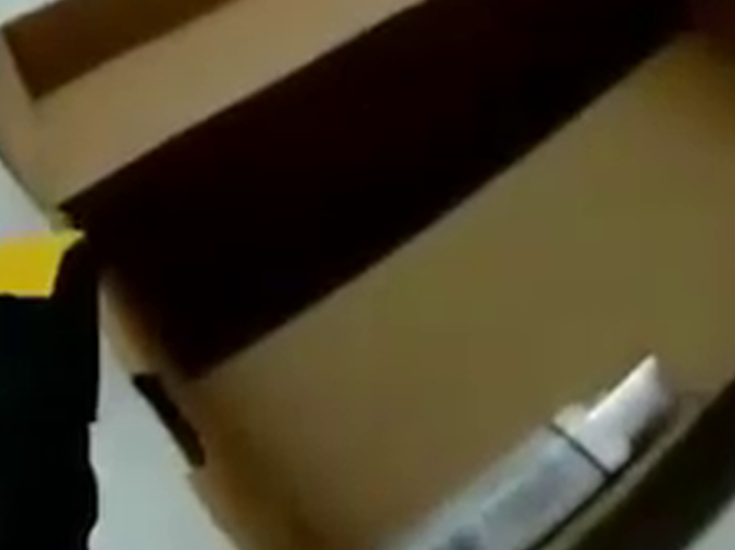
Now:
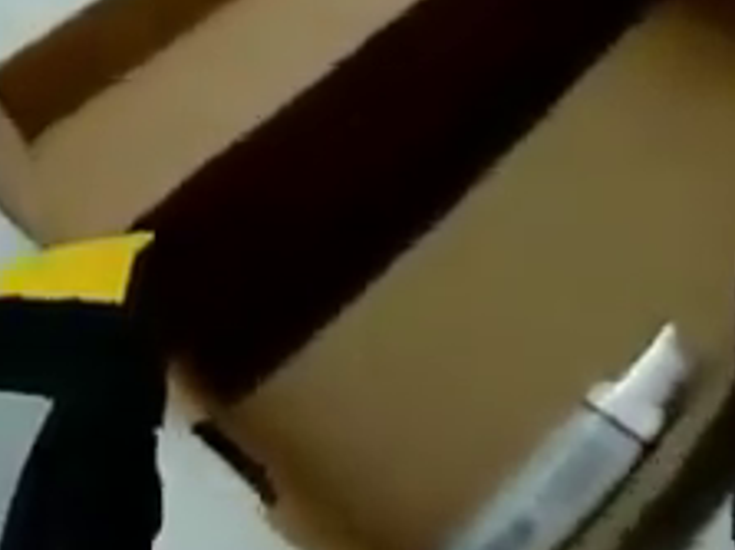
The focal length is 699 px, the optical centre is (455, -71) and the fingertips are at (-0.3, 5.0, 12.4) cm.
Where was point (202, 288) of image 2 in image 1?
[177, 256]
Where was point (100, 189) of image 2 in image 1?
[88, 144]
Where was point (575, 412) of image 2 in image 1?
[540, 433]
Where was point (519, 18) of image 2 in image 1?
[533, 31]
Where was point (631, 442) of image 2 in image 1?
[593, 470]
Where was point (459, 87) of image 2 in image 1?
[465, 93]
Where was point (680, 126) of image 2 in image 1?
[689, 160]
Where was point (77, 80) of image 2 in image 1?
[90, 46]
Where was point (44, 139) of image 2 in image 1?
[51, 99]
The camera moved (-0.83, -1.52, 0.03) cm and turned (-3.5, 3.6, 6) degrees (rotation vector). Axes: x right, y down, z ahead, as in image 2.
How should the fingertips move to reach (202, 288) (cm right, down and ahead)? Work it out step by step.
Match in image 1: (177, 256)
Lens distortion: too large to triangulate
Depth ≈ 20.1 cm
Right of the camera ≈ -8.5 cm
Down from the camera ≈ 12.0 cm
From the fingertips = (right, down, depth) - fingertips = (-8.5, 12.0, 20.1) - (-0.3, 5.0, 12.4) = (-8.2, 7.0, 7.7) cm
Between the fingers? no
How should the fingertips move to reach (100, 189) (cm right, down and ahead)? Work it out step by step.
Match in image 1: (88, 144)
Lens distortion: too large to triangulate
Depth ≈ 20.5 cm
Right of the camera ≈ -12.1 cm
Down from the camera ≈ 8.9 cm
From the fingertips = (right, down, depth) - fingertips = (-12.1, 8.9, 20.5) - (-0.3, 5.0, 12.4) = (-11.8, 3.9, 8.1) cm
Between the fingers? no
